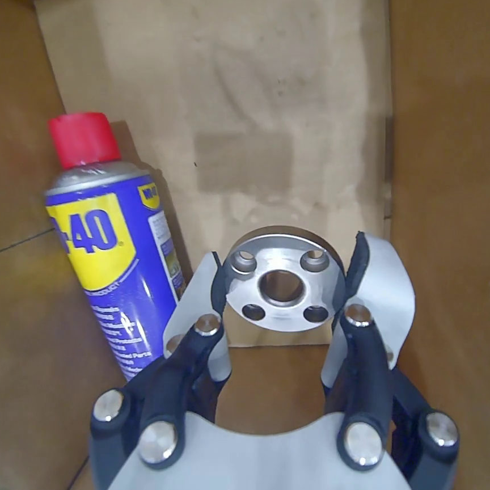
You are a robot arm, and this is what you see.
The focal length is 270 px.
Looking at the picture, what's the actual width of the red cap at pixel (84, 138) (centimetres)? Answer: About 3.1 centimetres.
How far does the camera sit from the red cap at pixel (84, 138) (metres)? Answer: About 0.148 metres.
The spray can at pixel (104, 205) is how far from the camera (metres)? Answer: About 0.148 metres.
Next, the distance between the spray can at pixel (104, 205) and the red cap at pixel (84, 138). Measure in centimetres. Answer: About 4.0 centimetres.
